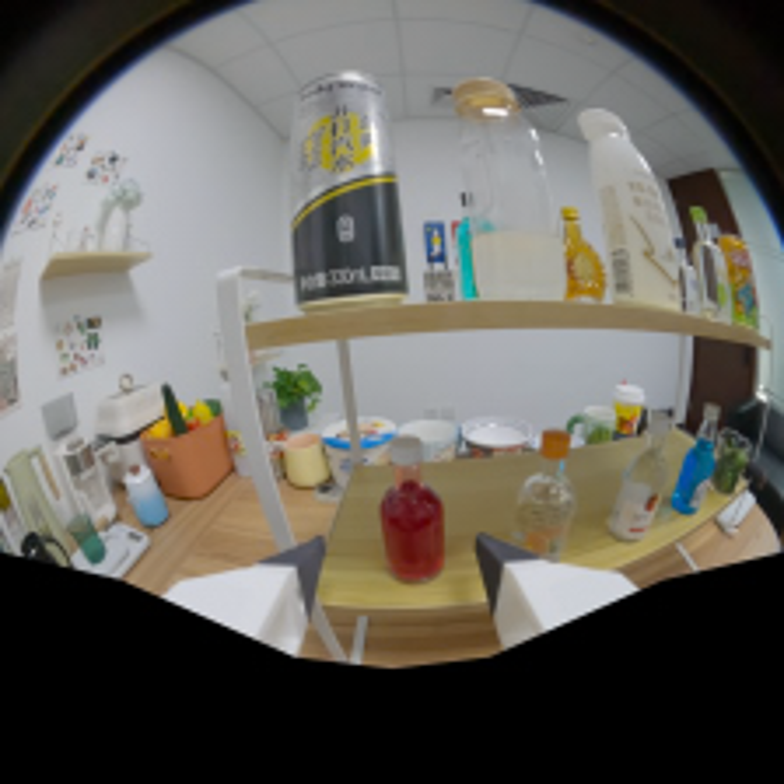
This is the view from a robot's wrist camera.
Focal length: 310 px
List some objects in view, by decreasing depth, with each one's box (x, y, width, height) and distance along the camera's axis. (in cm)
- yellow cup: [284, 434, 45, 52], 56.7 cm
- white bowl: [399, 420, 59, 42], 56.5 cm
- yellow cup: [612, 402, 32, 36], 54.7 cm
- orange basket: [140, 416, 94, 84], 49.7 cm
- yellow liquid bottle: [560, 206, 46, 95], 21.4 cm
- red liquid bottle: [382, 438, 62, 143], 15.7 cm
- clear glass bottle: [511, 430, 67, 130], 14.8 cm
- glass jar with lid: [452, 77, 115, 224], 11.5 cm
- silver black beverage can: [290, 70, 120, 242], 11.1 cm

